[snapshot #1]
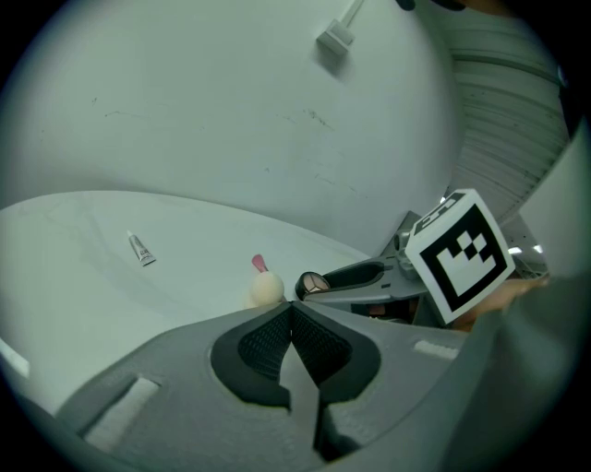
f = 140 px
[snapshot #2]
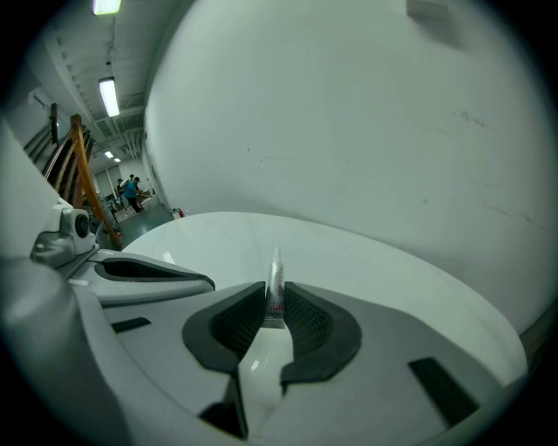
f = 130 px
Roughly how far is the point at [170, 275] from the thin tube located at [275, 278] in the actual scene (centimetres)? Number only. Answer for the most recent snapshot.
9.3
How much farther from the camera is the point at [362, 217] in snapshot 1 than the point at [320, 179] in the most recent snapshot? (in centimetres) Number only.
31.5
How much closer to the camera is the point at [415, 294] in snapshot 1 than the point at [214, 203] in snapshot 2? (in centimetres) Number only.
67.7
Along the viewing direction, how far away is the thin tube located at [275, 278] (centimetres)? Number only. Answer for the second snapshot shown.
11.8
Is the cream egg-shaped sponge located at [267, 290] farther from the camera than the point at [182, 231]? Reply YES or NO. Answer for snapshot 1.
NO
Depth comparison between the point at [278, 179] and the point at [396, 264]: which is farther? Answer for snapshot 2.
point at [278, 179]
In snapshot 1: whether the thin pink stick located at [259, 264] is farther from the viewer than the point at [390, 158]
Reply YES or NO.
NO
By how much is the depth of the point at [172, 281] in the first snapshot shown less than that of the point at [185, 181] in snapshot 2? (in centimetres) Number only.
86.2
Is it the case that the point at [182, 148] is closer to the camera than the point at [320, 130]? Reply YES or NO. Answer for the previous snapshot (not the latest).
YES
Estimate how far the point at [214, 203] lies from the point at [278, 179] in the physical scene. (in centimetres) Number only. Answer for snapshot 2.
52.4
